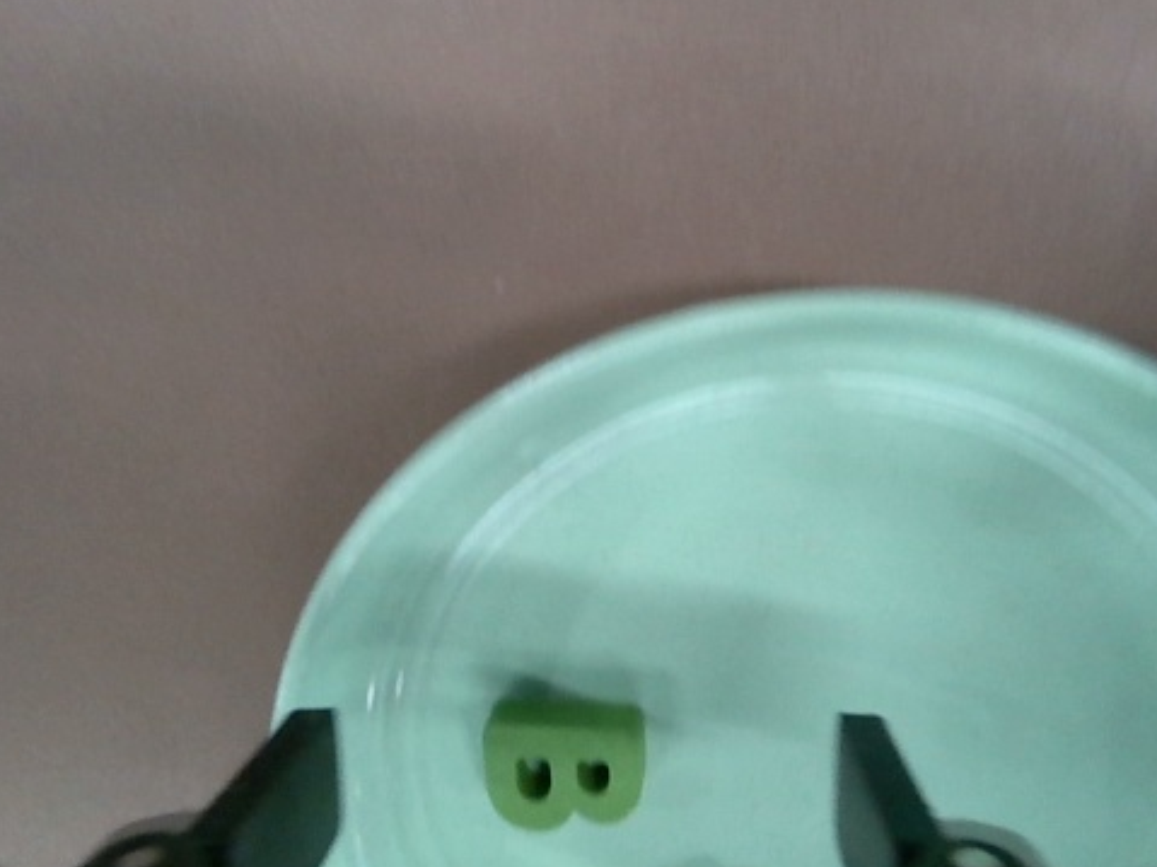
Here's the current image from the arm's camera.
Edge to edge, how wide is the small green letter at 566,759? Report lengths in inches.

~1.2 in

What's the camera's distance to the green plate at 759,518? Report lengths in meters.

~0.171 m

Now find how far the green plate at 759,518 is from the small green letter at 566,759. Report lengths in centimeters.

~6.0 cm

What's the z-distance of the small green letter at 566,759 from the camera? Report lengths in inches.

~7.0 in

